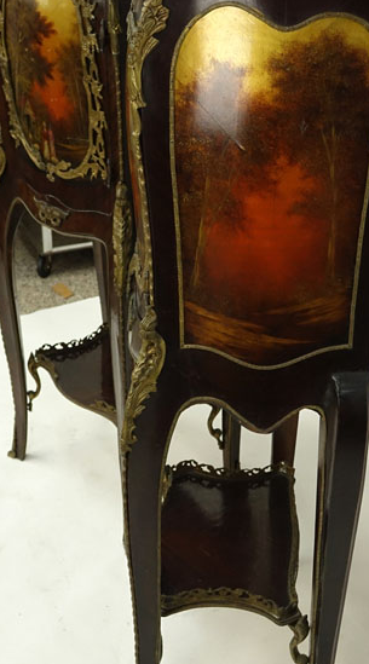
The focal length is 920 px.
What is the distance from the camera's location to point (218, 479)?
1.45 metres

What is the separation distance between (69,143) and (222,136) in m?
0.44

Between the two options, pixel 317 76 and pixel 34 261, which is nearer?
pixel 317 76

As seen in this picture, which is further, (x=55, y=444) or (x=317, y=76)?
(x=55, y=444)

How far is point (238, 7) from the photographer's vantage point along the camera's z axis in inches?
31.2

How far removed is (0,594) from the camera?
56.7 inches

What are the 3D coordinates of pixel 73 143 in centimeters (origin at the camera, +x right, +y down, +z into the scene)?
(-15, -25, 123)

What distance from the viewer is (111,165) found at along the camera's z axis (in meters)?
1.22

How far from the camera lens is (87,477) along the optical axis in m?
1.69

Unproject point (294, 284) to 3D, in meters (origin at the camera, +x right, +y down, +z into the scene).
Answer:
(0.11, -0.05, 0.91)

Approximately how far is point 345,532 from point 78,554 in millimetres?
597

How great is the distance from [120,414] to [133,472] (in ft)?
0.92

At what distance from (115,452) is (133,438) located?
2.49 ft

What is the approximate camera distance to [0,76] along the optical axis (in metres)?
1.30

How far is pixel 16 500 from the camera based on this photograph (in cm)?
163

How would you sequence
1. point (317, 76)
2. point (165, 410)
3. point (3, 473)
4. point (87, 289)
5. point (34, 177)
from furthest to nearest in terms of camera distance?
1. point (87, 289)
2. point (3, 473)
3. point (34, 177)
4. point (165, 410)
5. point (317, 76)

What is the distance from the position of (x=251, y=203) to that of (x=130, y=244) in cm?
39

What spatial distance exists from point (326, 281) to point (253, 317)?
8 centimetres

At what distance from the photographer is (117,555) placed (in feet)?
4.95

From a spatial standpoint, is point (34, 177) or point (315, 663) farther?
point (34, 177)

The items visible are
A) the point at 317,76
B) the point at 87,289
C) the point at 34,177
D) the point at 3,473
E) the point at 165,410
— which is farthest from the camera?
the point at 87,289

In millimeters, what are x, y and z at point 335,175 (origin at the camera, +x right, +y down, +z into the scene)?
(143, -148, 864)

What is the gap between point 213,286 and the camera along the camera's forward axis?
0.92m
